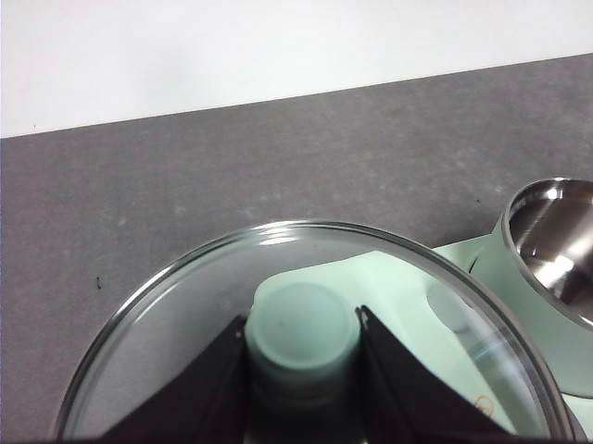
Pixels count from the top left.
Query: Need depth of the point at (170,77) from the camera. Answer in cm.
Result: Roughly 58.0 centimetres.
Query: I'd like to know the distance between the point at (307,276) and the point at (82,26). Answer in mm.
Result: 478 millimetres
